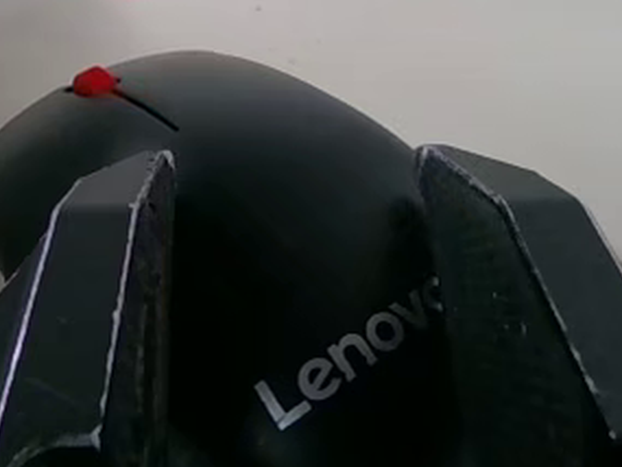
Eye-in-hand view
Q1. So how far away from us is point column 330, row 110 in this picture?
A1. About 120 mm from the camera.

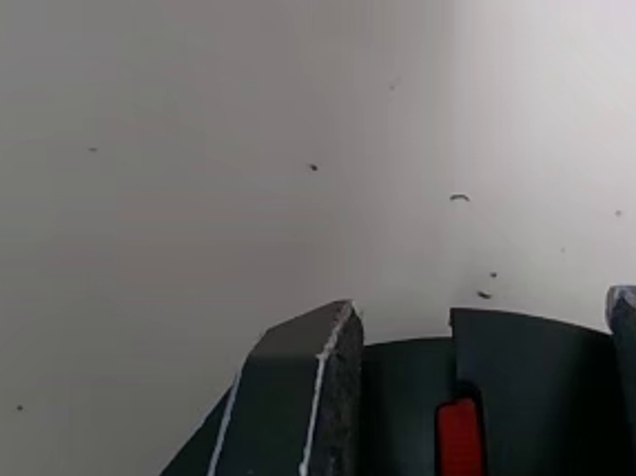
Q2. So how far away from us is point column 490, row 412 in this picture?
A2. About 91 mm from the camera.

